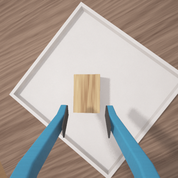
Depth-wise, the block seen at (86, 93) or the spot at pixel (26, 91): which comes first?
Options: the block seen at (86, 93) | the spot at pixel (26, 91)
the block seen at (86, 93)
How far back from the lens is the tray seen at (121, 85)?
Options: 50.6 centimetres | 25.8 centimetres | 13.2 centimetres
25.8 centimetres
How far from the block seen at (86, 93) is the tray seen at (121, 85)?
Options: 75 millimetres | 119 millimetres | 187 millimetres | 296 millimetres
75 millimetres
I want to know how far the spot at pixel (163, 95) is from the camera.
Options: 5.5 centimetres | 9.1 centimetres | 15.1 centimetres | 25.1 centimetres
25.1 centimetres
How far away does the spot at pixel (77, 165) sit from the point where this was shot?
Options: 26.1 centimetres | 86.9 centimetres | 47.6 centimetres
26.1 centimetres
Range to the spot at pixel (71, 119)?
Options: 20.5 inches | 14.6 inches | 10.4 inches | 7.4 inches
10.4 inches
